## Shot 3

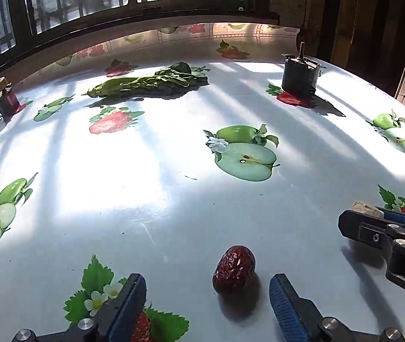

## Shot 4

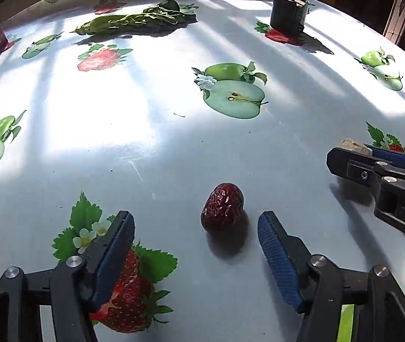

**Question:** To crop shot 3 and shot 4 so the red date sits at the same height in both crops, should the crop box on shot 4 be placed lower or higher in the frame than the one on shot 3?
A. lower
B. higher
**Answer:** B. higher

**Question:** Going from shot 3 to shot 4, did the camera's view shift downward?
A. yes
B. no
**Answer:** A. yes

